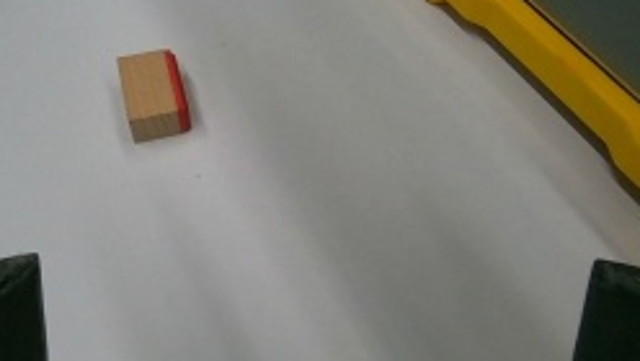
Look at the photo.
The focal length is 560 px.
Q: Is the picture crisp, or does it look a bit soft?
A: It looks a bit soft, without much fine detail.
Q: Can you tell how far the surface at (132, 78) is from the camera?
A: The image puts the surface at (132, 78) at a depth of 9.0 inches.
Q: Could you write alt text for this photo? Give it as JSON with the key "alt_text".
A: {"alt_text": "A small wooden block with a red side on a pale surface, with part of a yellow-edged object at the upper right and dark gripper tips at the lower corners."}
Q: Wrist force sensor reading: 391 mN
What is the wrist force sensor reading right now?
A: The wrist force sensor reads 391 mN.
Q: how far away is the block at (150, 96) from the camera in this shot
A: The camera's distance to the block at (150, 96) comes out to 8.9 inches.
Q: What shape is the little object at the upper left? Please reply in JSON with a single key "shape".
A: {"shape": "rectangular block"}
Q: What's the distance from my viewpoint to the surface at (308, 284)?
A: The depth at the surface at (308, 284) is 8.0 inches.
